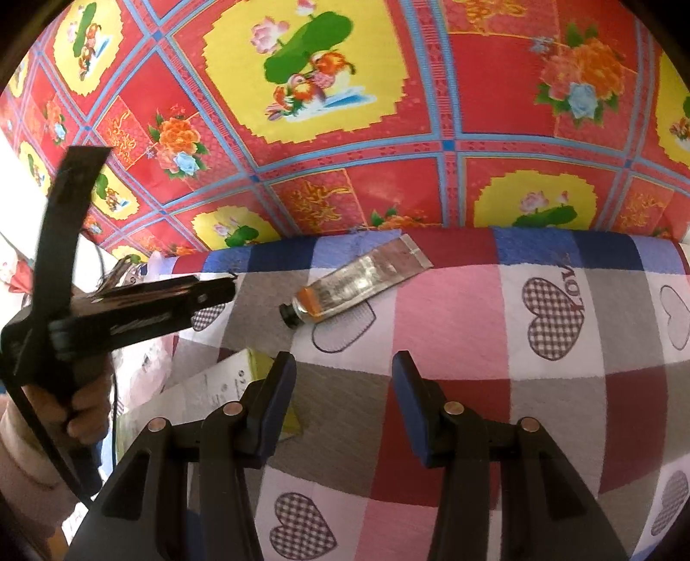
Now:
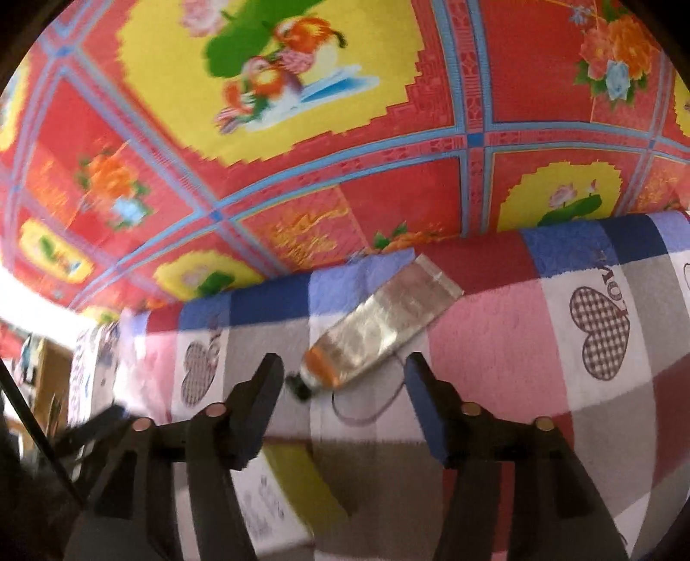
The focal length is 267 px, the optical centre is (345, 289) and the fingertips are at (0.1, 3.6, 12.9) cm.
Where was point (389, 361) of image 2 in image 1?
[361, 305]
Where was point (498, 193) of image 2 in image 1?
[472, 191]
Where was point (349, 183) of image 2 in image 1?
[353, 168]
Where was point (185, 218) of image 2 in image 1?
[230, 177]
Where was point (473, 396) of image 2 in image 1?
[423, 346]
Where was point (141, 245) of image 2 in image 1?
[189, 193]
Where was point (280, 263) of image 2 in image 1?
[296, 225]
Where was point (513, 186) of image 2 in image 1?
[485, 187]
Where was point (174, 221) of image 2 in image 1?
[221, 177]
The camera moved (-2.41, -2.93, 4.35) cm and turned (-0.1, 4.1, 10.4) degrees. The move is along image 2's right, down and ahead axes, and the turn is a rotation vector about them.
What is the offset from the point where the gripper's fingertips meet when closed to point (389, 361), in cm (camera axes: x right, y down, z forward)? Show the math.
Same point in image 1: (361, 305)
Lens distortion: small
Without the rotation = (361, 305) rotated by (0.1, -4.1, -10.4) degrees = (345, 303)
Parallax in y = 303 - 361 = -58 px
Pixels from centre = 303 - 289 = 14 px
Depth = (focal length * move down - pixels from centre * move ahead) / parallax = (267 * (-2.93) - 14 * 4.35) / (-58) = (-782.31 - 60.9) / (-58) = -843.21 / (-58) = 14.5 cm
Right of the camera = (x - centre x) * depth / focal length = (389 - 345) * 14.5 / 267 = 2.4 cm
Down from the camera = (y - centre y) * depth / focal length = (361 - 289) * 14.5 / 267 = 3.9 cm
From the fingertips = (right, down, depth) - fingertips = (2.4, 3.9, 14.5) - (0.1, 3.6, 12.9) = (2.3, 0.3, 1.6) cm
Between the fingers? maybe
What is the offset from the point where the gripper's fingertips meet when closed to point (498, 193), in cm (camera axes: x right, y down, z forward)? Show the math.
Same point in image 1: (472, 191)
Lens distortion: too large to triangulate
Depth by eye ≈ 12.8 cm
Right of the camera ≈ 8.8 cm
Down from the camera ≈ -5.6 cm
From the fingertips = (right, down, depth) - fingertips = (8.8, -5.6, 12.8) - (0.1, 3.6, 12.9) = (8.7, -9.2, -0.1) cm
Between the fingers? no
